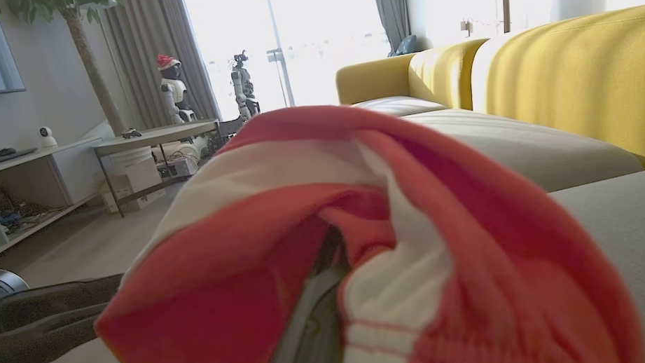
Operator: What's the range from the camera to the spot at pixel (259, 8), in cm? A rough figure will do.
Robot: 385 centimeters
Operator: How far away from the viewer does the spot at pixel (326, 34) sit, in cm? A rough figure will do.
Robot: 391 centimeters
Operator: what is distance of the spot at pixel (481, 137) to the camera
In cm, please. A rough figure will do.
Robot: 102 centimeters
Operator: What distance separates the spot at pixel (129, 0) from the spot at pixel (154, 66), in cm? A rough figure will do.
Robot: 67 centimeters
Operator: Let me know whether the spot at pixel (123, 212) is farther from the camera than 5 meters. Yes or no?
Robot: No
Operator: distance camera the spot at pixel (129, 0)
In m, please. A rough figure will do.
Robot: 3.53 meters
